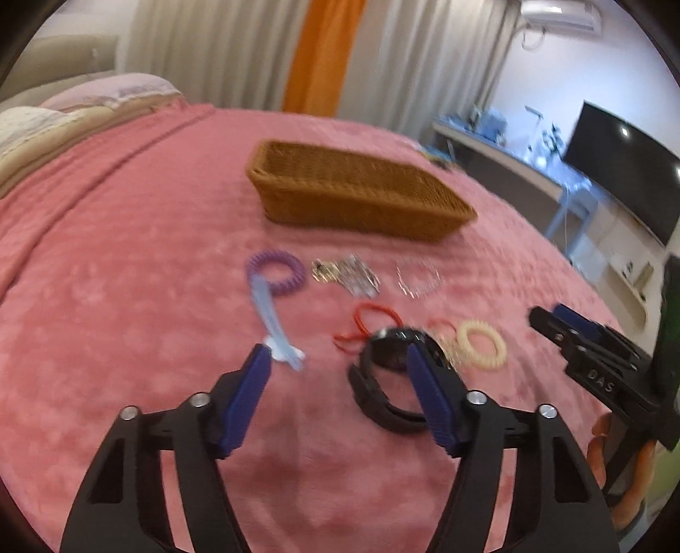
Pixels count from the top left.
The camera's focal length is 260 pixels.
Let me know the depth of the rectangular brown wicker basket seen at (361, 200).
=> 0.242 metres
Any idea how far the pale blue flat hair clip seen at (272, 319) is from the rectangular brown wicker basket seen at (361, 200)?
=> 0.142 metres
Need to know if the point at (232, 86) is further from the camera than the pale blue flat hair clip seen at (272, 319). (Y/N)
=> Y
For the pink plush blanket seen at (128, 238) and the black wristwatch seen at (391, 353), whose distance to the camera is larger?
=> The pink plush blanket
